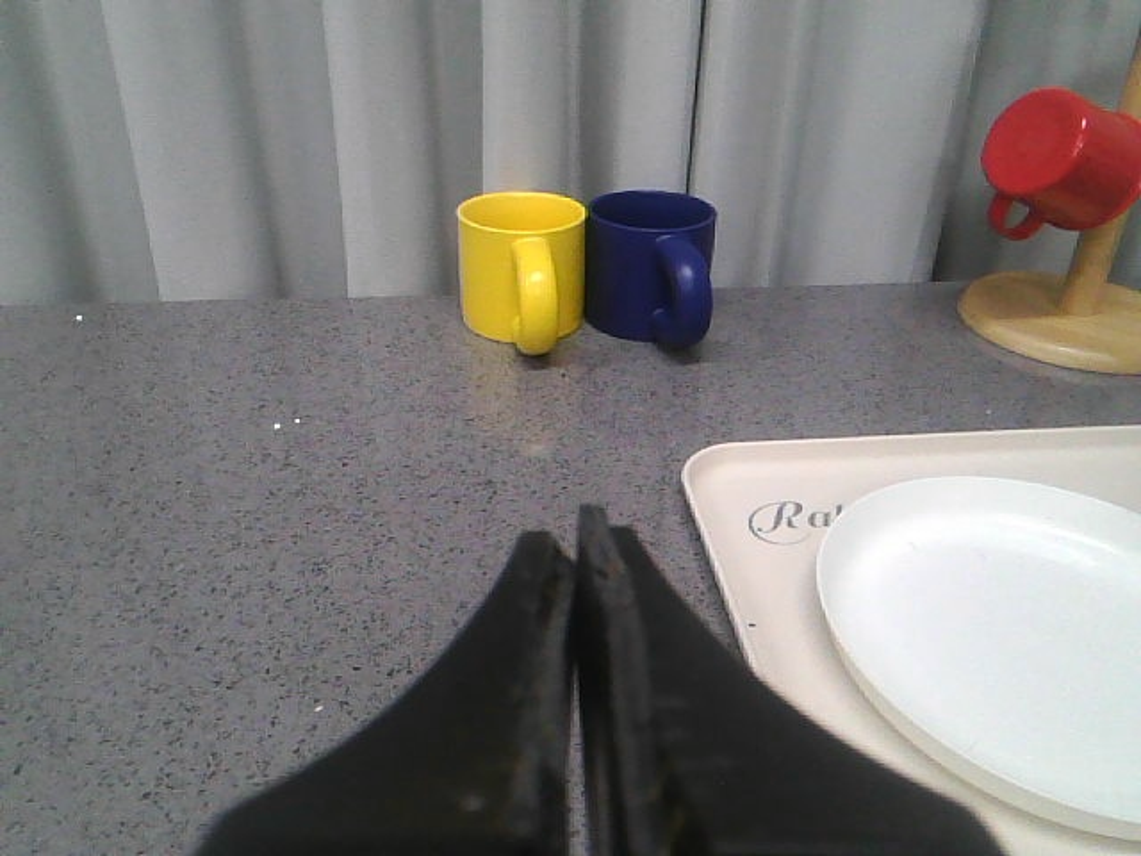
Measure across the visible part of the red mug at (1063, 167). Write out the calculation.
Actual size ≈ 8.6 cm
Endpoints: (1055, 89), (1070, 229)
Size in pixels = sqrt((1070 - 1055)^2 + (229 - 89)^2) = 141 px
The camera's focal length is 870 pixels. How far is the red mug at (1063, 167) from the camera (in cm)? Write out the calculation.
Depth = focal length * actual size / size in pixels = 870 * 8.6 / 141 = 53.1 cm
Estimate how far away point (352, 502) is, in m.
0.438
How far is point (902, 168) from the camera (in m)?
0.652
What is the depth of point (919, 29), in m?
0.600
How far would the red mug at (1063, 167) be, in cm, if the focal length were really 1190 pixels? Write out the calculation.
Depth = focal length * actual size / size in pixels = 1190 * 8.6 / 141 = 72.6 cm
